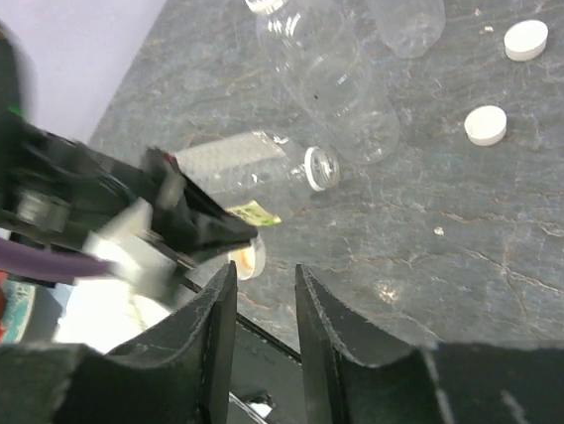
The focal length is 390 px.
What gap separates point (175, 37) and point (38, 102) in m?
0.280

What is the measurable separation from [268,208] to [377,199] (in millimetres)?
104

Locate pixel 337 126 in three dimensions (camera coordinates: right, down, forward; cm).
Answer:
(4.6, -7.1, 32.9)

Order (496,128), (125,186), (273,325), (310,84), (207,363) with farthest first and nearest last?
(273,325) → (496,128) → (310,84) → (125,186) → (207,363)

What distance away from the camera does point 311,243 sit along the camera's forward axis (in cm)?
38.7

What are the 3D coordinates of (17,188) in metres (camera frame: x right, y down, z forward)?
(-0.125, -0.011, 0.179)

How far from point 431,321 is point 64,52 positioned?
29.71 inches

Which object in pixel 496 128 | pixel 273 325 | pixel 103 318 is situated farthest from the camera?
pixel 273 325

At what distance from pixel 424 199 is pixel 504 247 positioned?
75mm

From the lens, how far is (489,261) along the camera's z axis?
30.1 cm

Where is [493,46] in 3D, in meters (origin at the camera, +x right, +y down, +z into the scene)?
(0.195, -0.153, 0.364)

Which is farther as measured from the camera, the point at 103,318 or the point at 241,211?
the point at 241,211

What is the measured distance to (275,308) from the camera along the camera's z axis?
15.06 inches

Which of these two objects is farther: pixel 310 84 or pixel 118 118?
pixel 118 118

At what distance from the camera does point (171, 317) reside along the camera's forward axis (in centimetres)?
9.4

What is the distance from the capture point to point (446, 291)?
1.014 ft

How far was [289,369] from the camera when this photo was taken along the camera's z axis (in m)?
0.351

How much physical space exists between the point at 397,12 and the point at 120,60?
62.0cm

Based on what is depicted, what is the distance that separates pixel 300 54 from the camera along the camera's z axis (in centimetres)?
26.7

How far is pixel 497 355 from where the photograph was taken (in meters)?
0.034

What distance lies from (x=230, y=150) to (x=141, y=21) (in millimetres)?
575

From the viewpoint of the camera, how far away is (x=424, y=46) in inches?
15.68
